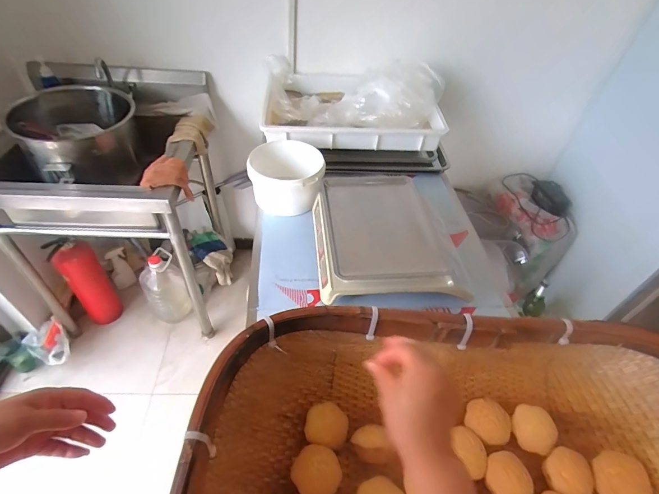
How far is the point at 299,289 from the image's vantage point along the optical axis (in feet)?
2.675

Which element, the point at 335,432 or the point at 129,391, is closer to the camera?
the point at 335,432

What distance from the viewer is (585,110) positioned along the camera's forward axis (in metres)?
1.423

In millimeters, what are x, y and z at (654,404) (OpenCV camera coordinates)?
(498, 243, 570)

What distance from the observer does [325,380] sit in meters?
0.614

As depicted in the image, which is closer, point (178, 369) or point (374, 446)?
point (374, 446)

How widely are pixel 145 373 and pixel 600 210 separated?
193.2 centimetres

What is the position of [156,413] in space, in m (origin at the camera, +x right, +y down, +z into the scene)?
(-0.635, 0.609, 1.291)

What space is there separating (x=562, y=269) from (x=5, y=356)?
2222 millimetres

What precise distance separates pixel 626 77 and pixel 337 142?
106.3 centimetres

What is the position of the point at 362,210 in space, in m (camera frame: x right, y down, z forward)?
(0.078, -0.087, 0.893)

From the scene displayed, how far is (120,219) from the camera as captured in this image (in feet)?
3.555

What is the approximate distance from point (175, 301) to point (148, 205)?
0.771 meters

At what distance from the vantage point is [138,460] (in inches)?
48.31

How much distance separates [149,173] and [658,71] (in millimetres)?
1690

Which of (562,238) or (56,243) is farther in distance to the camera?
(562,238)

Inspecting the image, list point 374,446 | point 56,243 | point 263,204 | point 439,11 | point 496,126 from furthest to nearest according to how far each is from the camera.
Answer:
1. point 496,126
2. point 439,11
3. point 56,243
4. point 263,204
5. point 374,446

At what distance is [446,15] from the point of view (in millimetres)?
1359

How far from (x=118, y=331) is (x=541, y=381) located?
1531 millimetres

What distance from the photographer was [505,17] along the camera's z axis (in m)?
1.366

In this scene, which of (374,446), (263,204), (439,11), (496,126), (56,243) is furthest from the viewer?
(496,126)

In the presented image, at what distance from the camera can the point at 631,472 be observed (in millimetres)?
537

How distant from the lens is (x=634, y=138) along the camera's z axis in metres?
1.390
